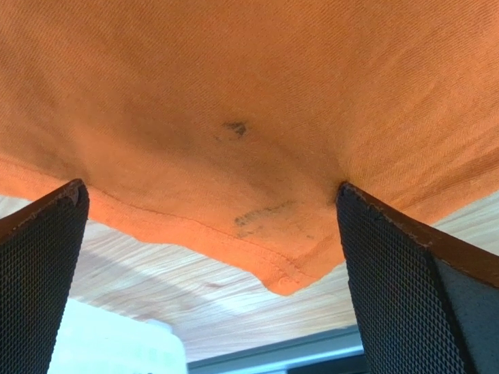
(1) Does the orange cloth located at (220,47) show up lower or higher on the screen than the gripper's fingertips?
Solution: higher
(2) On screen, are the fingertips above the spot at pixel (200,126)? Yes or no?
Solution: no
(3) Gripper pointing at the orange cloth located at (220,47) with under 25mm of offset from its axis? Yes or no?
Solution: no
